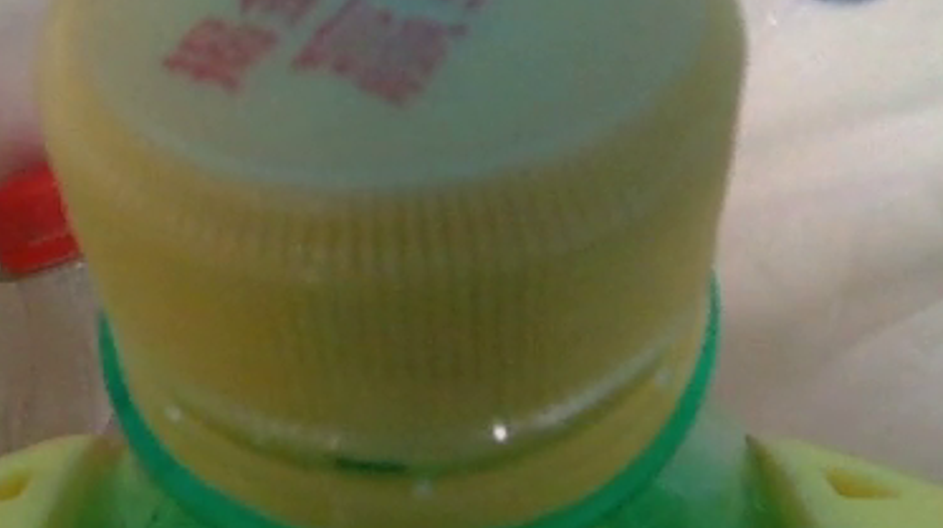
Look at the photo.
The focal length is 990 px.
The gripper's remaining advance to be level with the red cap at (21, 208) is 10 cm.
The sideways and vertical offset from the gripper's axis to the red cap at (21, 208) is 8 cm left and 3 cm down.
